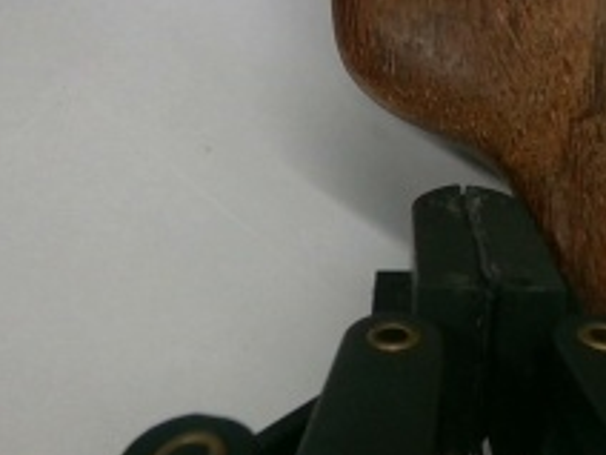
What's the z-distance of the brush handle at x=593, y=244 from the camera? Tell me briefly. Close to 3.2 in.
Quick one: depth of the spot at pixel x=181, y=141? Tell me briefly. About 5.6 in from the camera.
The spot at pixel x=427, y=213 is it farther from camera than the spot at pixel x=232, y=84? No
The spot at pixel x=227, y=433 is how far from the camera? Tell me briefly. Approximately 2.4 in.
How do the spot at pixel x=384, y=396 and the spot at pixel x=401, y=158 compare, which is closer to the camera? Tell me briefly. the spot at pixel x=384, y=396
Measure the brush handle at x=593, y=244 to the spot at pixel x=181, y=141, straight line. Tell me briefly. Roughly 3.7 in in a straight line.
